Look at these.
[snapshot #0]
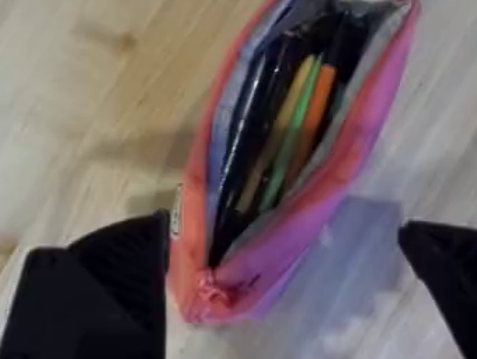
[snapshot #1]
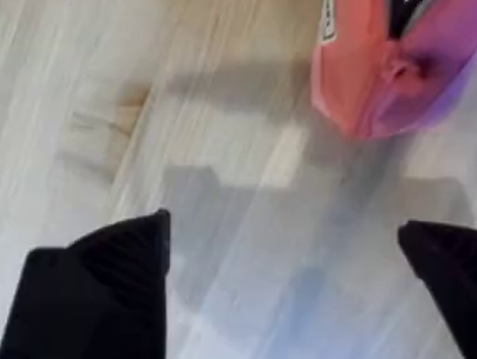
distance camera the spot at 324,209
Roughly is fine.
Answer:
Looks like 338 millimetres.
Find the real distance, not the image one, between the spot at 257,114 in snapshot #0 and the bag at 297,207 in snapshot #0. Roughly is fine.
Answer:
Estimated: 80 millimetres.
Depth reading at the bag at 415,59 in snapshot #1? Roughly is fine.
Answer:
242 millimetres or so.
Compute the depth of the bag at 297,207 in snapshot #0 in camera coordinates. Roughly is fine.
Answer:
Its depth is about 277 millimetres.
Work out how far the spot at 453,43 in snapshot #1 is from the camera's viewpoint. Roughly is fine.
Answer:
About 259 millimetres.
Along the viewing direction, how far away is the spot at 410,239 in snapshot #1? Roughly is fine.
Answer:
Somewhere near 198 millimetres.
